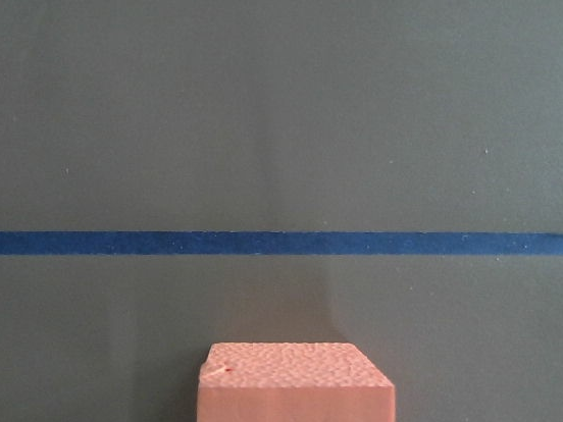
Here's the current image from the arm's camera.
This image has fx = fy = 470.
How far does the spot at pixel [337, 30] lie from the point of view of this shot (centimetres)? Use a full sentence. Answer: The z-distance from the camera to the spot at pixel [337, 30] is 21.1 cm.
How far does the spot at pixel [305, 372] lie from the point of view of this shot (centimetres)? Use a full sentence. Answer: The z-distance from the camera to the spot at pixel [305, 372] is 15.8 cm.
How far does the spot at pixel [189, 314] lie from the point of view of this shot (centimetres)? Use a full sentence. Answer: The z-distance from the camera to the spot at pixel [189, 314] is 19.8 cm.
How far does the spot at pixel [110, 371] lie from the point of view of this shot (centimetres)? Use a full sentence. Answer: The z-distance from the camera to the spot at pixel [110, 371] is 19.5 cm.
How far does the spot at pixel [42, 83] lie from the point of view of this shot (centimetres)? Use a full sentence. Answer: The z-distance from the camera to the spot at pixel [42, 83] is 20.2 cm.
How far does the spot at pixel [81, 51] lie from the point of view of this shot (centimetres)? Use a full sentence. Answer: The z-distance from the camera to the spot at pixel [81, 51] is 20.4 cm.
